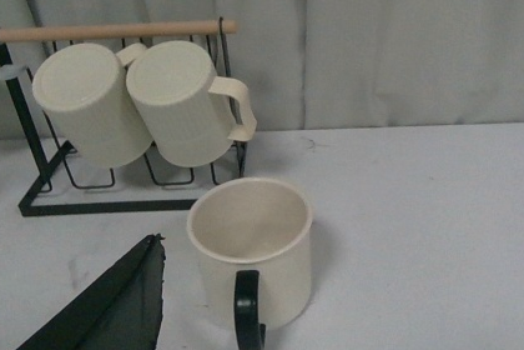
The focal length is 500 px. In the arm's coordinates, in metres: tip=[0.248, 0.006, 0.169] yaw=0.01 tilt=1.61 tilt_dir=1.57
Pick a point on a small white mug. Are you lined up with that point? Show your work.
Small white mug: pixel (248, 229)
Spot straight below the gripper: below the picture
Gap right in the picture ≈ -0.065 m
Gap up in the picture ≈ 0.267 m
Picture right, in the arm's axes = (cos(yaw), sin(yaw)) = (cos(0.01), sin(0.01)) = (1.000, 0.010)
Picture up, in the arm's axes = (-sin(yaw), cos(yaw)) = (-0.010, 1.000)
Move = gap right * picture right + gap up * picture up = -0.065 * (1.000, 0.010) + 0.267 * (-0.010, 1.000) = (-0.068, 0.266) m
New position = tip + move = (0.248, 0.006) + (-0.068, 0.266) = (0.180, 0.272) m
Distance to move = sqrt((-0.068)^2 + 0.266^2) = 0.275 m
Lined up (within 0.02 m)? 0.275 >= 0.02, so no
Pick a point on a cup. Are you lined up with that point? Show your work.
Cup: pixel (79, 83)
Spot straight below the gripper: below the picture
Gap right in the picture ≈ -0.200 m
Gap up in the picture ≈ 0.305 m
Picture right, in the arm's axes = (cos(yaw), sin(yaw)) = (cos(0.01), sin(0.01)) = (1.000, 0.010)
Picture up, in the arm's axes = (-sin(yaw), cos(yaw)) = (-0.010, 1.000)
Move = gap right * picture right + gap up * picture up = -0.200 * (1.000, 0.010) + 0.305 * (-0.010, 1.000) = (-0.203, 0.303) m
New position = tip + move = (0.248, 0.006) + (-0.203, 0.303) = (0.045, 0.309) m
Distance to move = sqrt((-0.203)^2 + 0.303^2) = 0.365 m
Lined up (within 0.02 m)? 0.365 >= 0.02, so no
